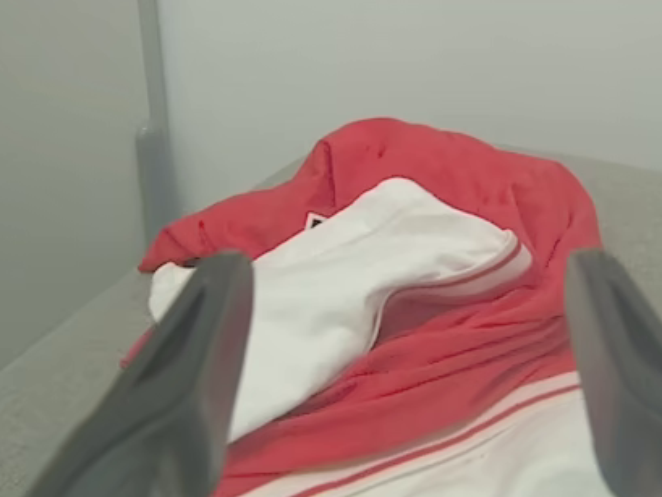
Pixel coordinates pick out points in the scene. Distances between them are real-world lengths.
The spot at column 649, row 424 and the spot at column 379, row 167 are thirty centimetres apart.
In this image, the depth of the spot at column 279, row 204 is roughly thirty-nine centimetres.
From where the picture was taken, the spot at column 649, row 424 is about seven centimetres away.
The z-distance from the camera to the spot at column 91, row 225 is ninety-two centimetres.
For the spot at column 282, row 442 versus the spot at column 379, row 167, closer to the camera is the spot at column 282, row 442.
From the viewpoint of this photo, the spot at column 306, row 335 is thirty centimetres away.
The spot at column 324, row 159 sits thirty-nine centimetres from the camera.
The actual distance between the spot at column 282, row 442 and the spot at column 306, row 335 is close to four centimetres.
